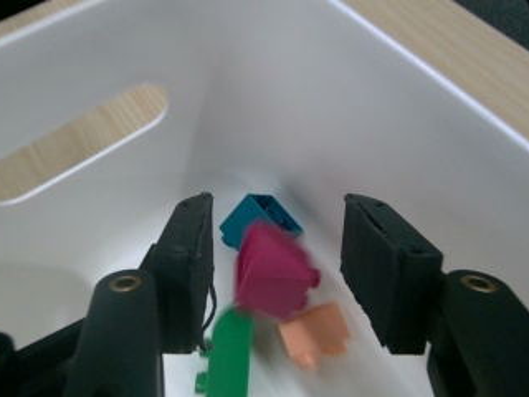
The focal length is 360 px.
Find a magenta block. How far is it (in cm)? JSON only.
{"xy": [275, 275], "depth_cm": 16.3}
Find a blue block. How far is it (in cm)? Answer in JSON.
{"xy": [258, 207], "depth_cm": 19.8}
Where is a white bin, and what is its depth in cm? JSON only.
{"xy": [313, 118], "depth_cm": 15.2}
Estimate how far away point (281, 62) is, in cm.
14.4
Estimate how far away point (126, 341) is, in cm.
5.1
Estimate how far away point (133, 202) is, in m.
0.20
